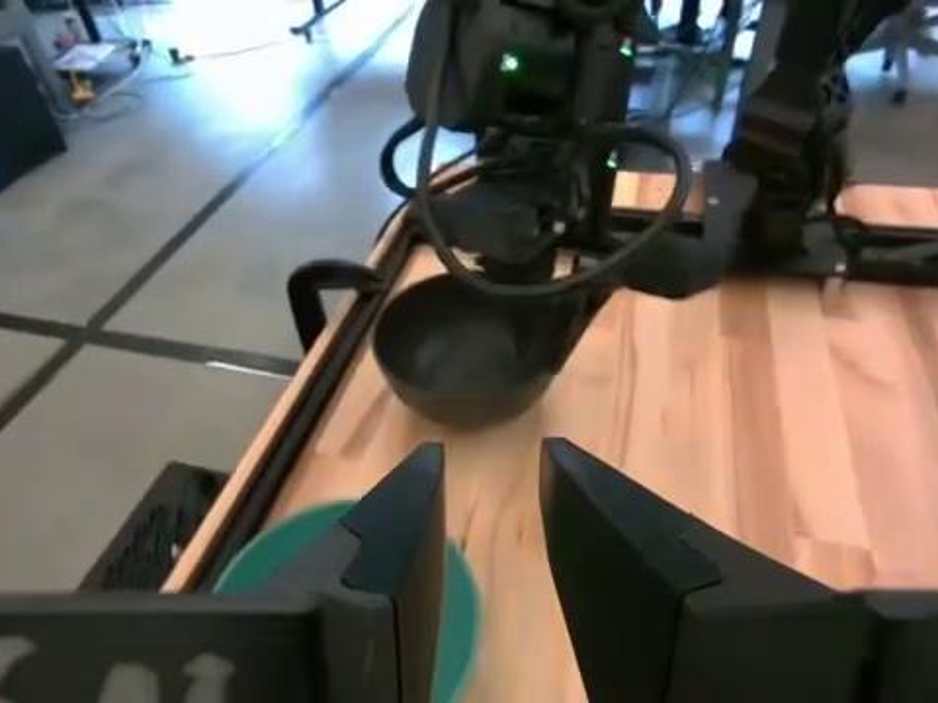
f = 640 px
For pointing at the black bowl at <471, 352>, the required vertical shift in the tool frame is down.
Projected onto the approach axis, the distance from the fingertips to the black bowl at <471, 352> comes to 0.413 metres.
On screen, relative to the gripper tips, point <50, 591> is lower.
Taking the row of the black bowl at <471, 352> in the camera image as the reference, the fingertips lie below it.
